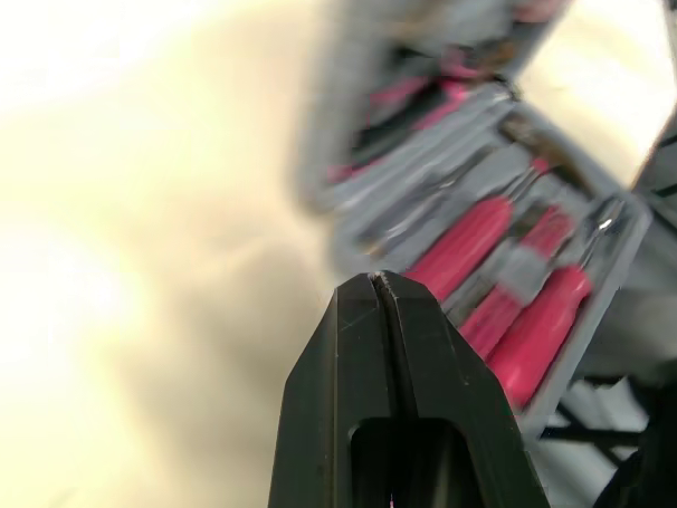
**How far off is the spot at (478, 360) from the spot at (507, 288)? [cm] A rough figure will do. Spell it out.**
fifteen centimetres

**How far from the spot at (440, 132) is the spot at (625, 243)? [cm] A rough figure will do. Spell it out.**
thirteen centimetres

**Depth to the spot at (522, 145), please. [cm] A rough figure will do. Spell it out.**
twenty-seven centimetres

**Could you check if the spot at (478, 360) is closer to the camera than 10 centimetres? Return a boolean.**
true

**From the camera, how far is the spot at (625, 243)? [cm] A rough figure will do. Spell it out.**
twenty-six centimetres

